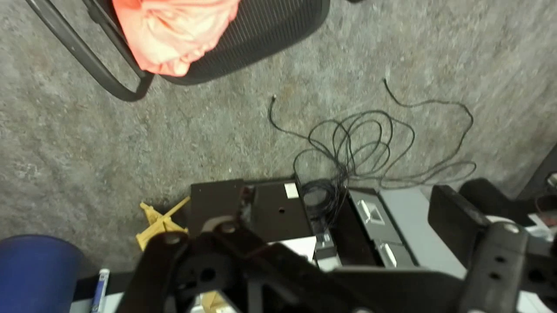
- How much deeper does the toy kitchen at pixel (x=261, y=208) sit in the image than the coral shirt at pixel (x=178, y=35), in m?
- 0.97 m
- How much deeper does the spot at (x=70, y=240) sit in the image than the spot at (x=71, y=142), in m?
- 0.45 m
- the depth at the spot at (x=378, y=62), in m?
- 1.46 m
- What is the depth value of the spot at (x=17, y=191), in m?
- 1.65 m
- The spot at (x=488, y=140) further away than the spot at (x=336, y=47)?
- yes
